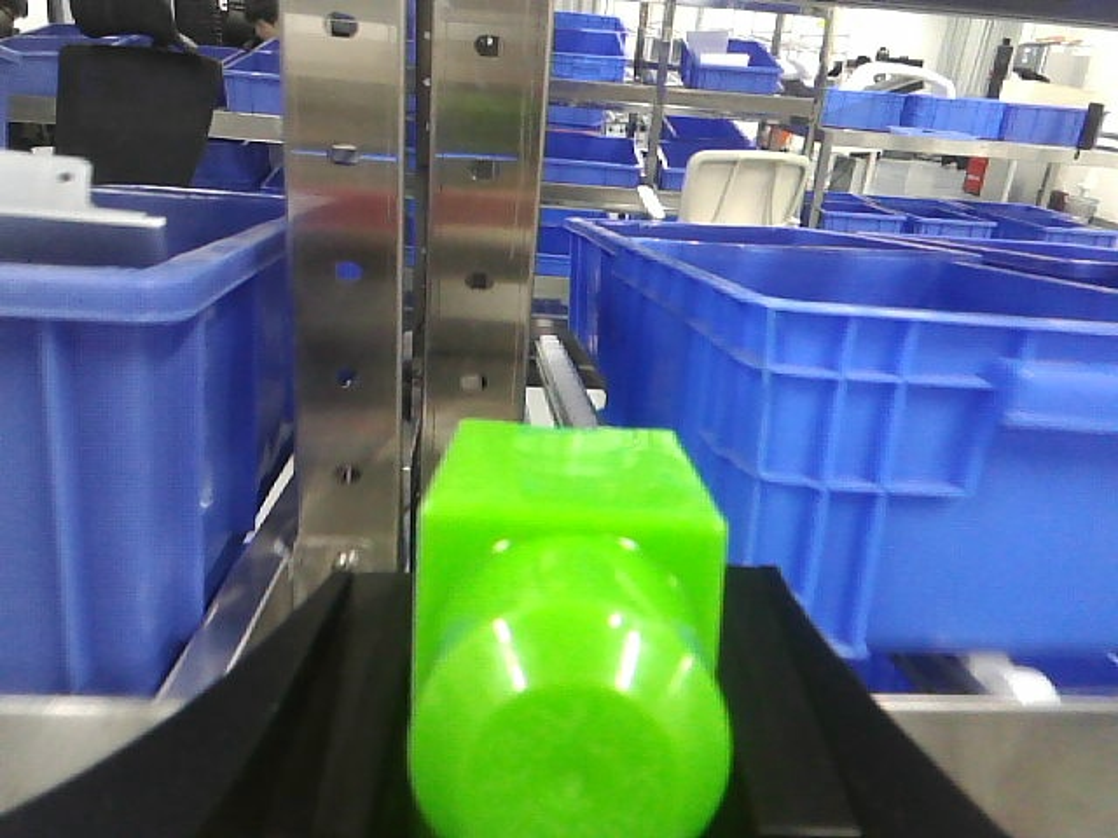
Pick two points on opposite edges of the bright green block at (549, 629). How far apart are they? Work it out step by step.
Physical size ≈ 3.2 cm
Opposite edges: (416, 629), (718, 629)
Apparent size = 718 − 416 = 302 px
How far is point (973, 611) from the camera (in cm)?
38.8
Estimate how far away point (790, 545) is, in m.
0.376
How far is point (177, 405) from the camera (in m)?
0.303
